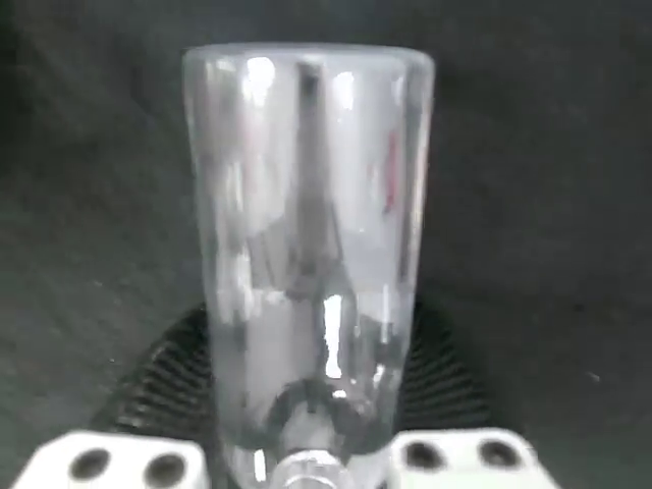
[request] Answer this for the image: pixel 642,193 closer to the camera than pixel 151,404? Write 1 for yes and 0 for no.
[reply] 0
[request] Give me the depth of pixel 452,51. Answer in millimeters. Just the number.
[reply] 102
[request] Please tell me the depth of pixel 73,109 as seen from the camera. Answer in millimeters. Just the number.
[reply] 111
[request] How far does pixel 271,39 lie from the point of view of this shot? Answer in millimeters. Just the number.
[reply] 102
